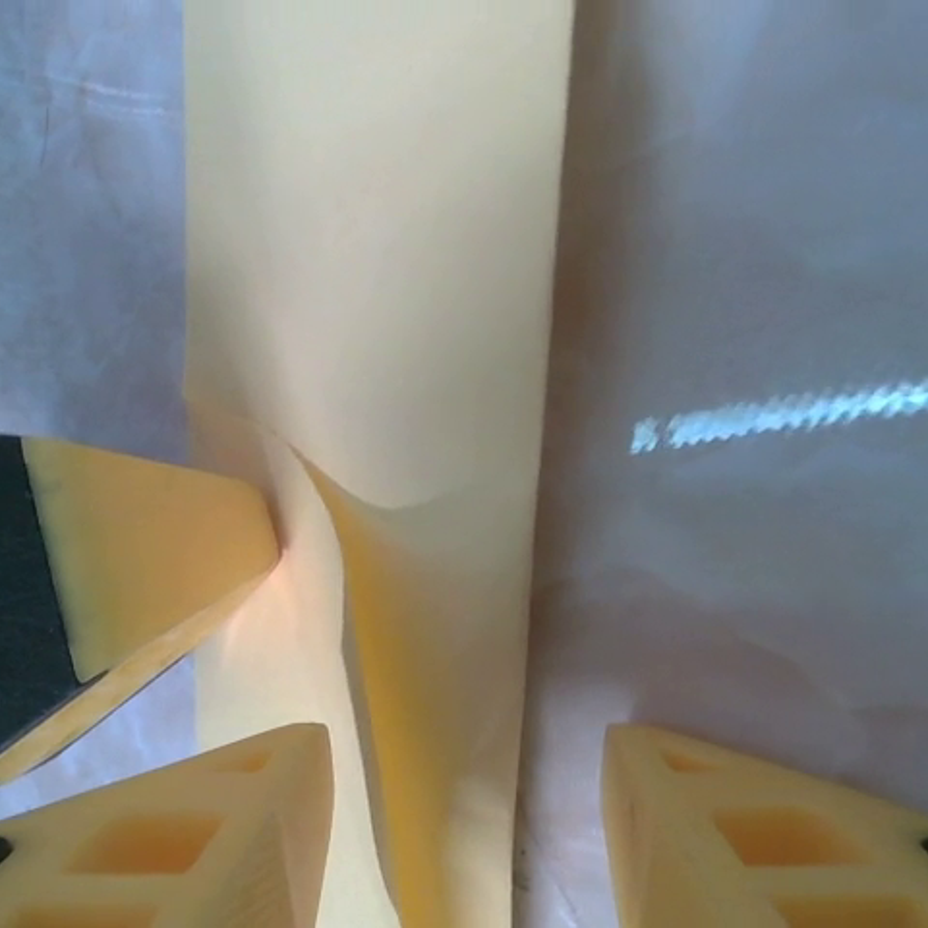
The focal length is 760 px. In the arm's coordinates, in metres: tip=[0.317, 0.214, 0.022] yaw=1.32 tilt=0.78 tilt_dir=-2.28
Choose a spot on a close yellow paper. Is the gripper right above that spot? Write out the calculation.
Close yellow paper: pixel (376, 144)
Where the gripper would land: (516, 732)
Offset right in the picture ≈ -0.020 m
Offset up in the picture ≈ 0.077 m
Picture right, in the arm's axes = (cos(yaw), sin(yaw)) = (cos(1.32), sin(1.32)) = (0.248, 0.969)
Picture up, in the arm's axes = (-sin(yaw), cos(yaw)) = (-0.969, 0.248)
Move = offset right × picture right + offset up × picture up = -0.020 × (0.248, 0.969) + 0.077 × (-0.969, 0.248) = (-0.080, 0.000) m
Target = tip + move = (0.317, 0.214) + (-0.080, 0.000) = (0.237, 0.214) m
Distance to move = √((-0.080)² + 0.000²) = 0.080 m
Lined up (within 0.02 m)? 0.080 ≥ 0.02, so no
